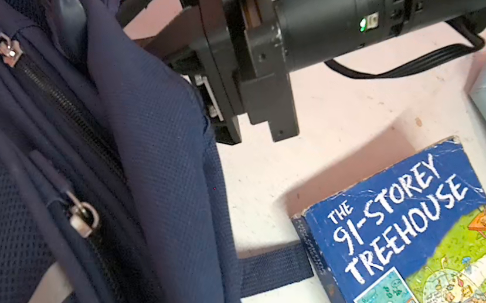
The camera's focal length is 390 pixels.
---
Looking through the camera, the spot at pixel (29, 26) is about 0.170 m away.
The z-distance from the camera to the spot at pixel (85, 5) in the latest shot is 0.151 m.
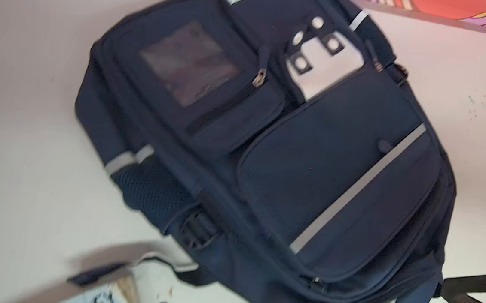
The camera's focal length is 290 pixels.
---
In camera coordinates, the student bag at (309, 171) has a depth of 0.289 m.
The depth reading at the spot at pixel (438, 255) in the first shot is 0.284 m.
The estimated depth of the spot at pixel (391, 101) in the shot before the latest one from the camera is 0.359 m.
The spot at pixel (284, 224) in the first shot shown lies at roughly 0.297 m from the camera.
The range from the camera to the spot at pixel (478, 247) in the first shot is 0.291 m.
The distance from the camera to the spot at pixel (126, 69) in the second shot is 0.325 m.
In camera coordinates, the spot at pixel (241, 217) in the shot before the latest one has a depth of 0.290 m.
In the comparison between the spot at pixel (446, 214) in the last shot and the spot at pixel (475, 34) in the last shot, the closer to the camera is the spot at pixel (446, 214) in the last shot.
